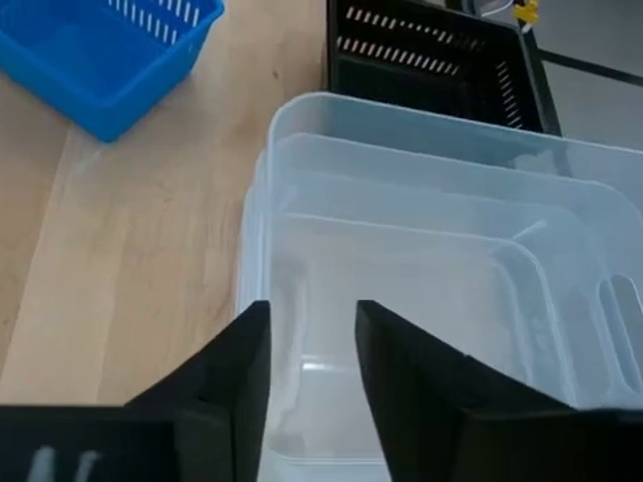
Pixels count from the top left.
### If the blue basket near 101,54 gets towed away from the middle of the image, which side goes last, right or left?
Right

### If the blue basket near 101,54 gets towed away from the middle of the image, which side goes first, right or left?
Left

